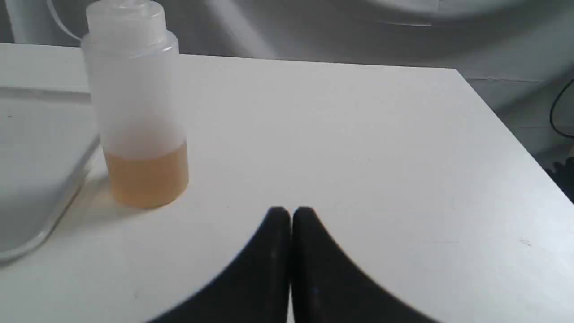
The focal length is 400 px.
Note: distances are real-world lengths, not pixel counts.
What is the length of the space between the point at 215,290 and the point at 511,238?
15.55 inches

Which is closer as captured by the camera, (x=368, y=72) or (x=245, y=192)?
(x=245, y=192)

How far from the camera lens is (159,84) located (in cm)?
32.0

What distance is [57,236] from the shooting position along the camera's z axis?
335 mm

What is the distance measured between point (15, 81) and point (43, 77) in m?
0.032

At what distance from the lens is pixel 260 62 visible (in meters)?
0.676

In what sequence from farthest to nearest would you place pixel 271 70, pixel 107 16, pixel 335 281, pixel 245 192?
pixel 271 70 > pixel 245 192 > pixel 107 16 > pixel 335 281

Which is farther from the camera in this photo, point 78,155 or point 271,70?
point 271,70

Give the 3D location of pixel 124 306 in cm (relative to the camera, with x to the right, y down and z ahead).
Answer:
(-11.8, 11.2, 29.1)

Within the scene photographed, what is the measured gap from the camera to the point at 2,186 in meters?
0.371

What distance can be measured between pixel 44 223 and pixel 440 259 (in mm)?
344

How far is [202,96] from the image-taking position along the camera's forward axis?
21.82 inches

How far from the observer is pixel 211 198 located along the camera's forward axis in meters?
0.389

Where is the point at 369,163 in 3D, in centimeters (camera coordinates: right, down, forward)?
(9.5, 1.4, 46.7)

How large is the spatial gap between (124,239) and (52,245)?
5.4cm

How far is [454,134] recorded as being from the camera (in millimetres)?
550

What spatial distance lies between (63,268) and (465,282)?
1.063ft

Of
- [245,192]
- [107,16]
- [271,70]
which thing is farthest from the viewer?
[271,70]

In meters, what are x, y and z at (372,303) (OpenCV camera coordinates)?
(0.015, 0.028, 0.074)

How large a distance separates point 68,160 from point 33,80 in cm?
19.4

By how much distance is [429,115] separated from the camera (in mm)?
587

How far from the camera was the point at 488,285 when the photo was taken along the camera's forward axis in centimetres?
34.0

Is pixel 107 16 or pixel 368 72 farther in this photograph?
pixel 368 72
